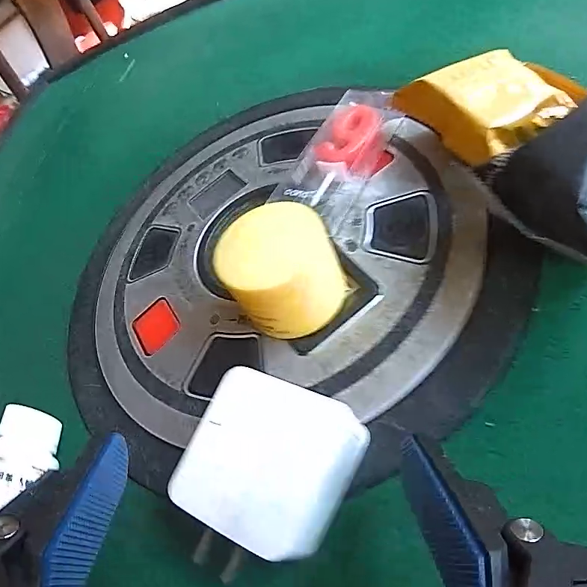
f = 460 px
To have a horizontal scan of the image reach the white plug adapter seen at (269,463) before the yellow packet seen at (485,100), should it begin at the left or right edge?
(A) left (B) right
A
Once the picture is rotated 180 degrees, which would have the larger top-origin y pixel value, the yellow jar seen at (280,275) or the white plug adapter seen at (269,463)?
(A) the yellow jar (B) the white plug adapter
A
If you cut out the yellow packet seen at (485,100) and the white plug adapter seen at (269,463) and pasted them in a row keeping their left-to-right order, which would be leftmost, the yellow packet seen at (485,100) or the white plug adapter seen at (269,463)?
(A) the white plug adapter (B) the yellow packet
A
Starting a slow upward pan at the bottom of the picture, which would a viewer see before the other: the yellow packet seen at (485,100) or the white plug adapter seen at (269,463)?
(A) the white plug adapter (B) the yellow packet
A
